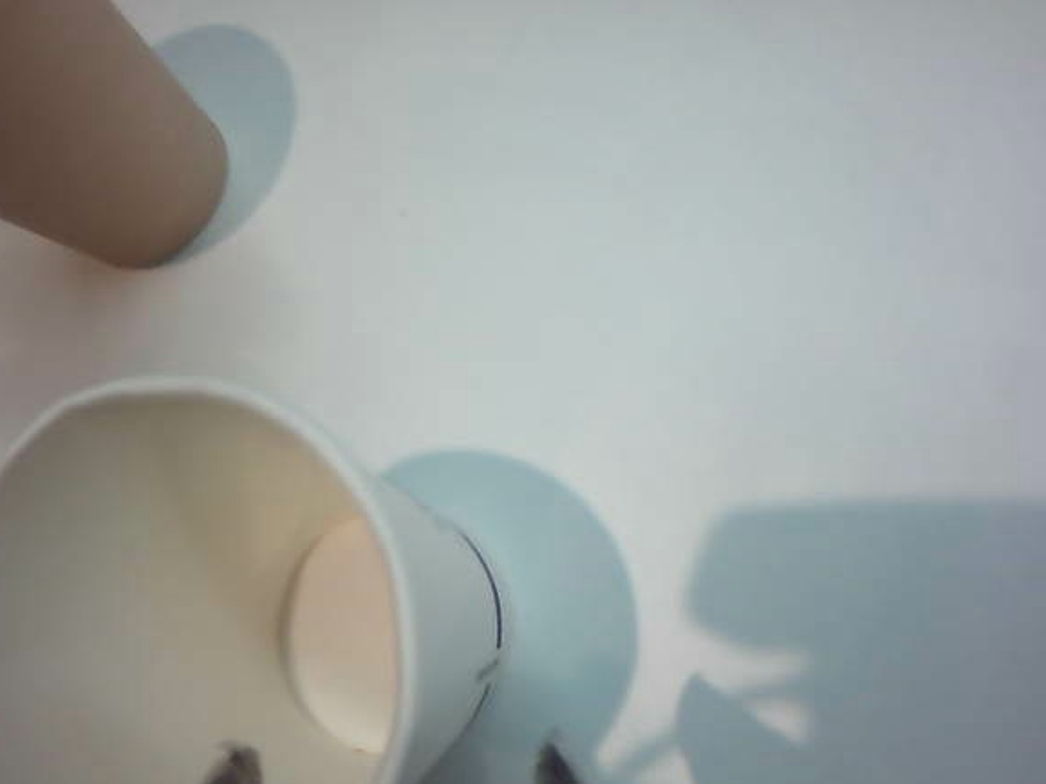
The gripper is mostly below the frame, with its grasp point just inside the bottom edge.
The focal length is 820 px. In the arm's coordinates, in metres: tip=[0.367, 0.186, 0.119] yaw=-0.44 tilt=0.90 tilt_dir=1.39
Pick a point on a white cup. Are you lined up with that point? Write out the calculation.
White cup: at (181, 578)
Where the gripper would land, going straight down: (563, 728)
Gap right in the picture ~ -0.056 m
Gap up in the picture ~ 0.025 m
Picture right, in the arm's axes = (cos(yaw), sin(yaw)) = (cos(-0.44), sin(-0.44)) = (0.905, -0.426)
Picture up, in the arm's axes = (-sin(yaw), cos(yaw)) = (0.426, 0.905)
Move = gap right * picture right + gap up * picture up = -0.056 * (0.905, -0.426) + 0.025 * (0.426, 0.905) = (-0.040, 0.046) m
Goal = tip + move = (0.367, 0.186) + (-0.040, 0.046) = (0.327, 0.232) m
Length of the move = sqrt((-0.040)**2 + 0.046**2) = 0.061 m
Lined up (within 0.02 m)? 0.061 >= 0.02, so no
